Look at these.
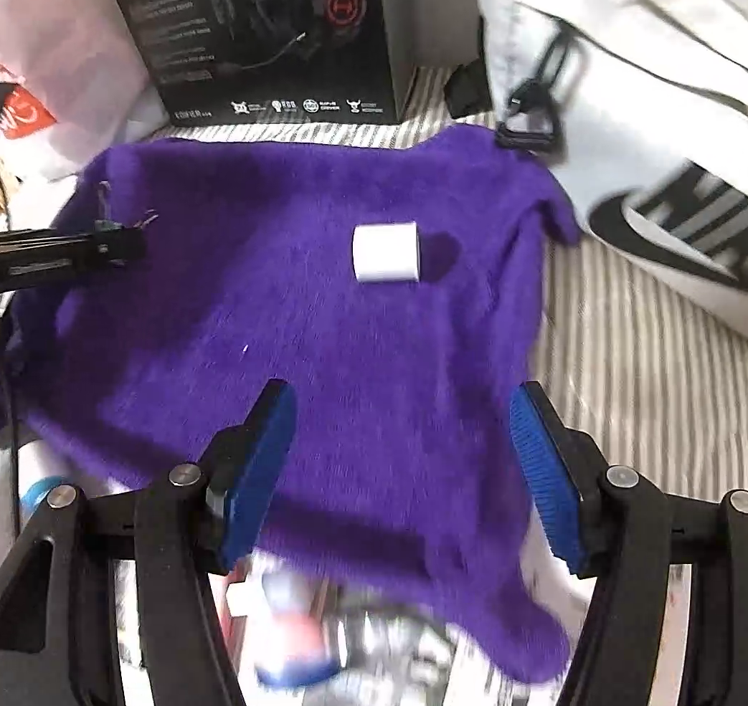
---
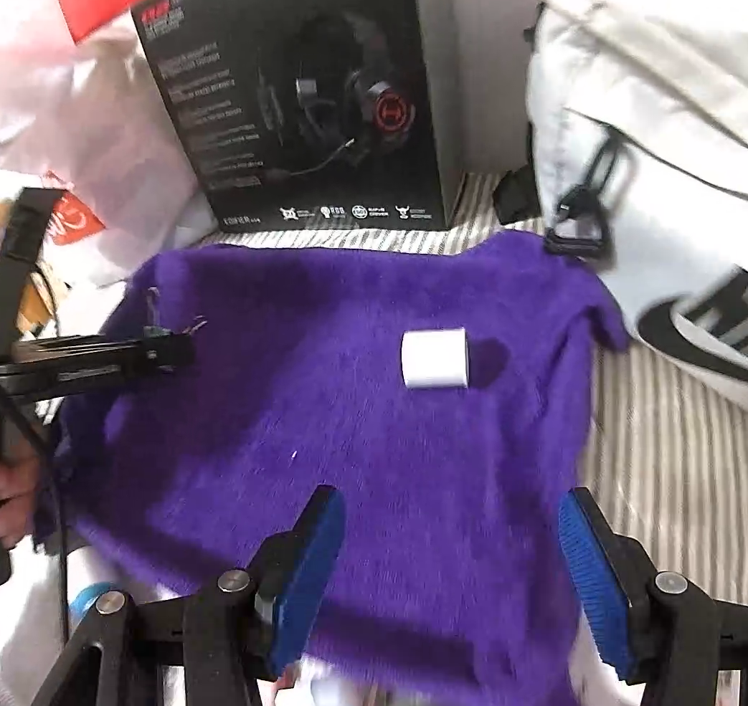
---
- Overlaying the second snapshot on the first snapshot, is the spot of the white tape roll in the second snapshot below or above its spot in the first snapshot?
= below
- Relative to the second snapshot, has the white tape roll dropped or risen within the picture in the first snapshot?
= risen
